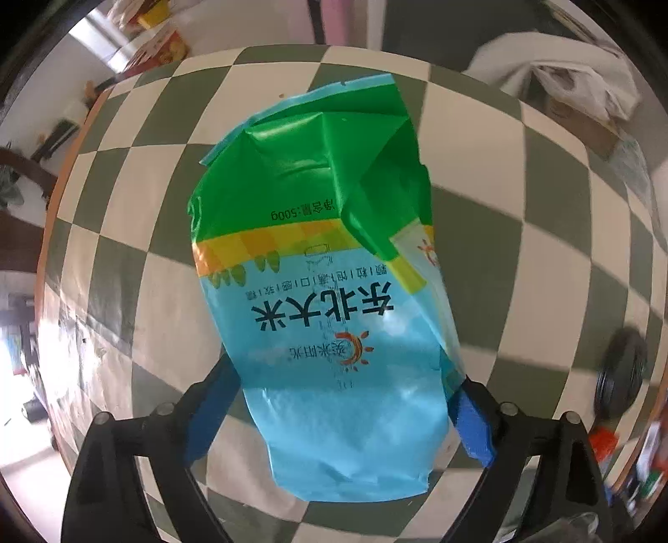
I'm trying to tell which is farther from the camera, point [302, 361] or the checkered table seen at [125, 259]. the checkered table seen at [125, 259]
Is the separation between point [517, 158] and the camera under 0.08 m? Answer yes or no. no
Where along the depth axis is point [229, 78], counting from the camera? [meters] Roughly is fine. 0.16 m
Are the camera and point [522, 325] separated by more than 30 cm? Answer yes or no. no
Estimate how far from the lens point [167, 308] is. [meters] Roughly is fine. 0.16 m
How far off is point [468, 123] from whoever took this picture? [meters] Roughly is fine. 0.15 m
